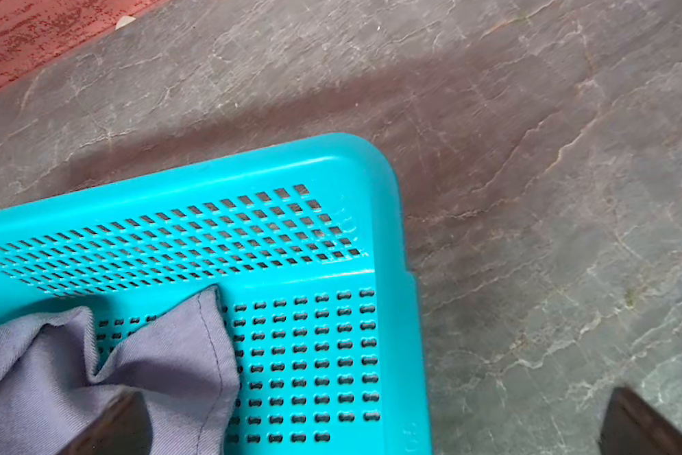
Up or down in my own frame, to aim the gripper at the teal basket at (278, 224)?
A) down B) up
A
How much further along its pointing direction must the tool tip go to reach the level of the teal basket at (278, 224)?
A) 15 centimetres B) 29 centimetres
A
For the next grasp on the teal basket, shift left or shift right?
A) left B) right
A
